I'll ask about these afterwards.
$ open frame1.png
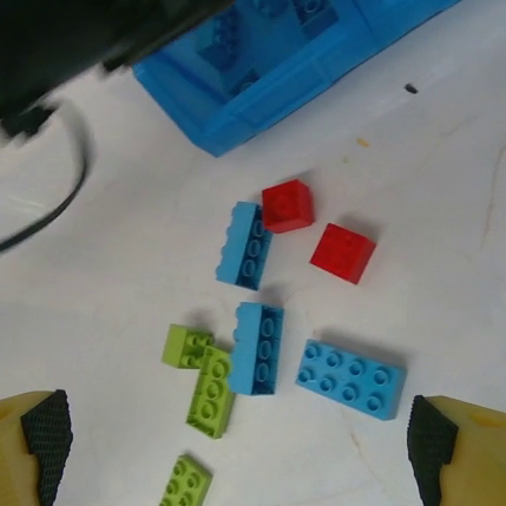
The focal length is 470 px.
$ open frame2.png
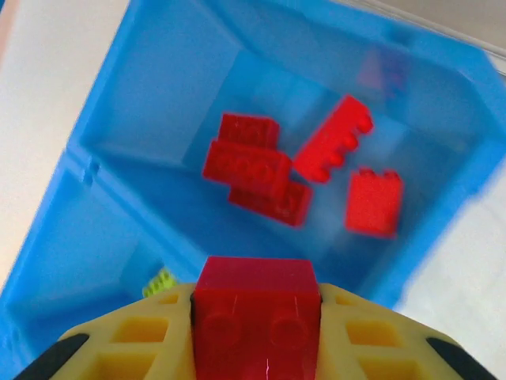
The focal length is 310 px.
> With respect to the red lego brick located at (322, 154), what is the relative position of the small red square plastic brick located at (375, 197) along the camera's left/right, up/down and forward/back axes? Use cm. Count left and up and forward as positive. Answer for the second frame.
[-3.0, -3.0, -1.8]
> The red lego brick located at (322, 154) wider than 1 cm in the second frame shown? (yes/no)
Yes
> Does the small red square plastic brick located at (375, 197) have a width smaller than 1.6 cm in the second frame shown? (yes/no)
No
